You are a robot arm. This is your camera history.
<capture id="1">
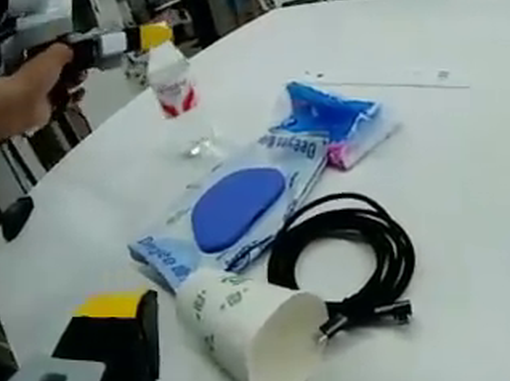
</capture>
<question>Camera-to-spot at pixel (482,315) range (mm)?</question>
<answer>177</answer>
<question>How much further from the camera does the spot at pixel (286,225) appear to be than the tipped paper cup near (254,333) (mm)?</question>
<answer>117</answer>
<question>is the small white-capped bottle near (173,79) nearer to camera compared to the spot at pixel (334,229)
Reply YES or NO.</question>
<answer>NO</answer>
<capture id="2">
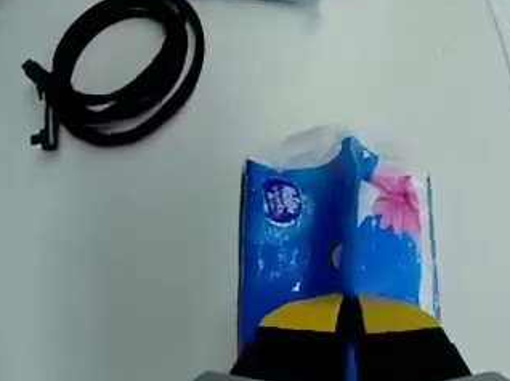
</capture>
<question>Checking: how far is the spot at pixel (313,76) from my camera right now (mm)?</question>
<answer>201</answer>
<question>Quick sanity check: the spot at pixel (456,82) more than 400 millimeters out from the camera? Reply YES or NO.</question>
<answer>NO</answer>
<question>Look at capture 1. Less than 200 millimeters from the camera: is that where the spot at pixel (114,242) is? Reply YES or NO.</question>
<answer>NO</answer>
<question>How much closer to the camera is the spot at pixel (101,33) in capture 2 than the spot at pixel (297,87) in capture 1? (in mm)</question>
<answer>197</answer>
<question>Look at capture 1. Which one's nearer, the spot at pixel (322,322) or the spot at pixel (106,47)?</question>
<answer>spot at pixel (322,322)</answer>
